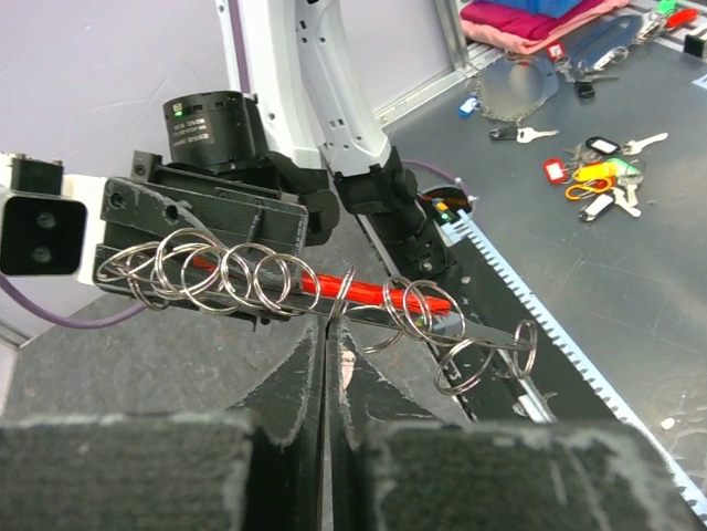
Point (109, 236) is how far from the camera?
0.231 m
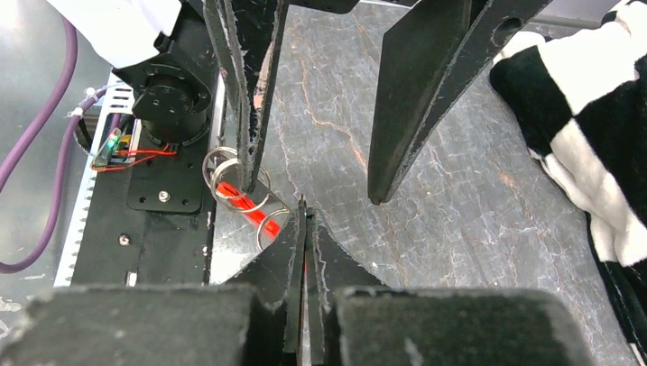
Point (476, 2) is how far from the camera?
0.112 m
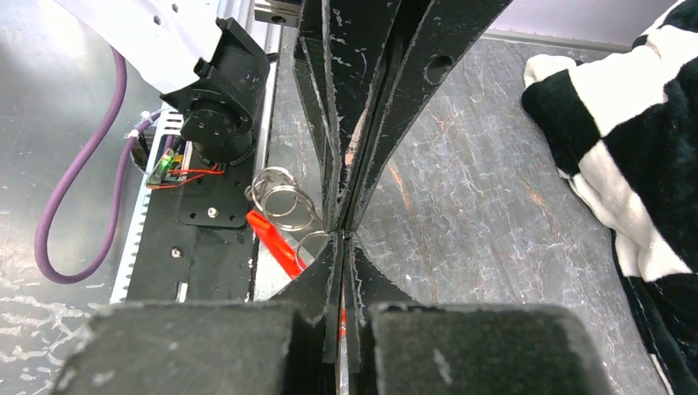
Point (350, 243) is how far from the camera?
0.130 m
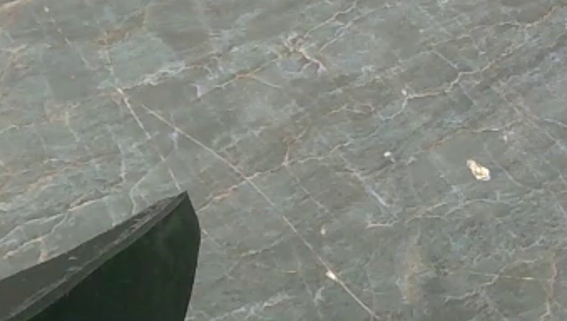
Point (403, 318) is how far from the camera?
0.231 m
